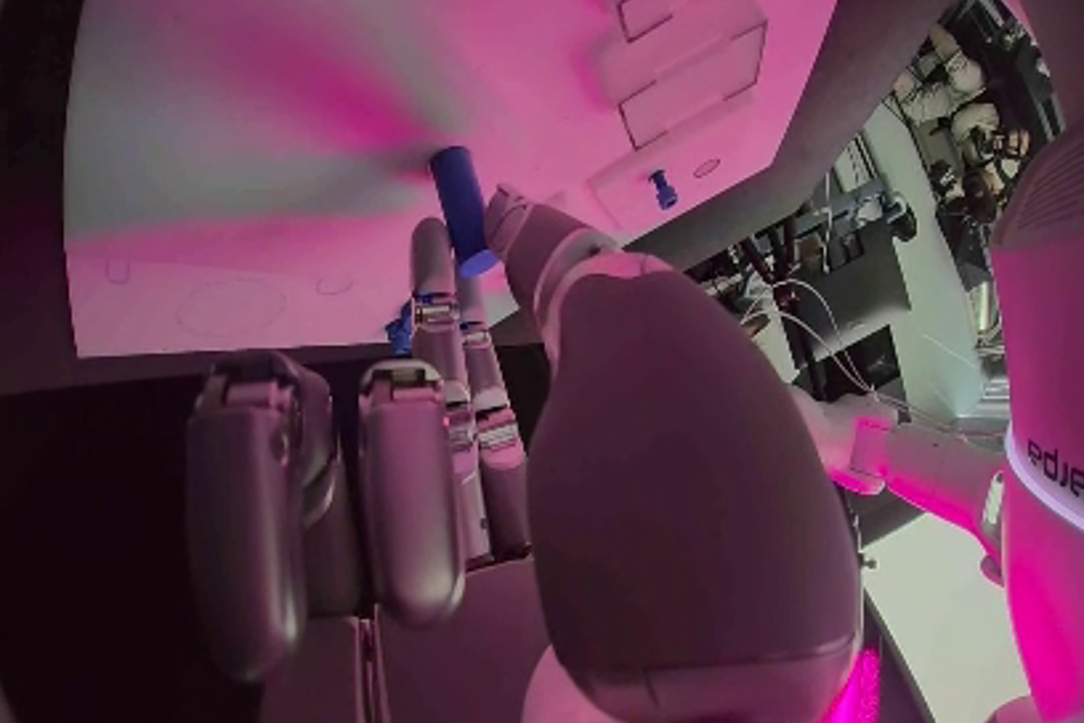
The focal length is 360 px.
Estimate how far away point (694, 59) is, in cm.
11.7
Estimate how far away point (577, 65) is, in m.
0.124
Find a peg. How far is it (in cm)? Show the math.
Location: (458, 203)
Edges: (448, 150), (479, 266)
Span in the image = sqrt((479 - 448)^2 + (266 - 150)^2) = 120 px
Actual span: about 4.3 cm
Distance from the camera = focal length * actual span / span in the image = 360 * 4.3 / 120 = 12.9 cm
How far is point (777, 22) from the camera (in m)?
0.126
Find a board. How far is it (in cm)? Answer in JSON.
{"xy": [274, 59], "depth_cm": 6.8}
